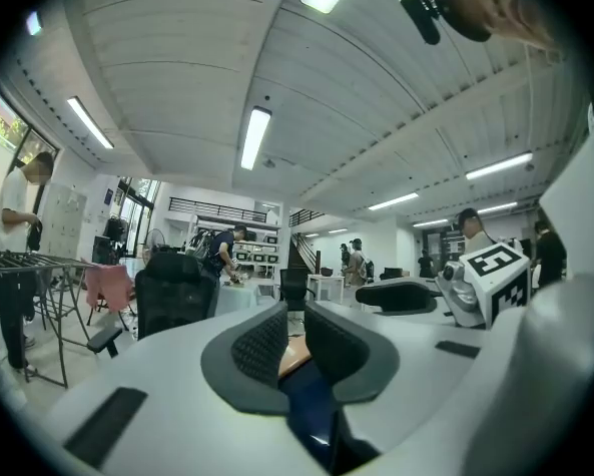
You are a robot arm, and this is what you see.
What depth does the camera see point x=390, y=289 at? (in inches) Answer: Around 6.8 in.
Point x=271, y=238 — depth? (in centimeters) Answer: It's 330.3 cm away.
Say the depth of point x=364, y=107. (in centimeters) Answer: Estimated at 130.6 cm.
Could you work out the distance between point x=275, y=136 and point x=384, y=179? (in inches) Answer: Straight line: 91.1 in.
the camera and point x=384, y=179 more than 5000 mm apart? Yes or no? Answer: No
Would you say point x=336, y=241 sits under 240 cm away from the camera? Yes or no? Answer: No
